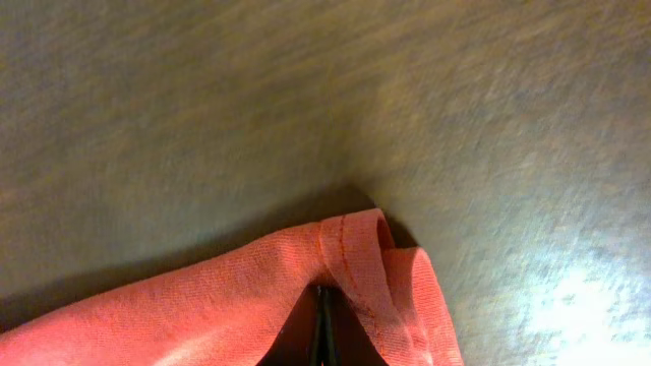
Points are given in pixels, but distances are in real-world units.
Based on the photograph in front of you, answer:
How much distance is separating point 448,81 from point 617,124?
40mm

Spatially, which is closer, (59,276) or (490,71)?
(490,71)

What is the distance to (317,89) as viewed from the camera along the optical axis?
88 millimetres

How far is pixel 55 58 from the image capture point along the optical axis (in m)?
0.101

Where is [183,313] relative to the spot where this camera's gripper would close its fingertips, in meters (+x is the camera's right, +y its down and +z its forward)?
(-0.043, 0.006, 0.006)

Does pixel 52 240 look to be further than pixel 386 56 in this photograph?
Yes

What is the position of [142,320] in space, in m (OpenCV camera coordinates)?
(-0.057, 0.045, 0.105)

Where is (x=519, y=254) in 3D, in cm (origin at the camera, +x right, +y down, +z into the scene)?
(5.2, 1.9, 8.7)

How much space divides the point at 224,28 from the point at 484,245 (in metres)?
0.091

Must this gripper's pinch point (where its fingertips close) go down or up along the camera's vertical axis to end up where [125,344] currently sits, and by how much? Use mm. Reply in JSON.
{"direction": "down", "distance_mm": 19}

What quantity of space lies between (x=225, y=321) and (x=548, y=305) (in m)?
0.092

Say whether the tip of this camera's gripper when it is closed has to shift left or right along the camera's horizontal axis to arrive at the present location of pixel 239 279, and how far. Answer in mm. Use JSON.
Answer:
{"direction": "left", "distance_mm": 24}

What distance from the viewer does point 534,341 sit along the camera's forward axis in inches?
3.55

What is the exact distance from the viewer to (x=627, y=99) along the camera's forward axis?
0.248 ft

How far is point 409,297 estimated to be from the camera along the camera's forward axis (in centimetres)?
8.5

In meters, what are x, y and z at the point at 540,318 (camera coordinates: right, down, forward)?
(0.059, 0.037, 0.089)

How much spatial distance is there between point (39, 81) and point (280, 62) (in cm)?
8.0

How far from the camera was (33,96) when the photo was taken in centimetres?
10.5

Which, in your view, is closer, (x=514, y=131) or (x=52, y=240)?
(x=514, y=131)

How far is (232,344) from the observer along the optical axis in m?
0.104

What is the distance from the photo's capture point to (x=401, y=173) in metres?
0.088

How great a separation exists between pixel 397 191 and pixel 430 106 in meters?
0.024

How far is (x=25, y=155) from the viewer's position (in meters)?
0.110

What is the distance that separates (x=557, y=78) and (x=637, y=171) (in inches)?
1.15

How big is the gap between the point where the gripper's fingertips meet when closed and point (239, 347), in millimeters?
33
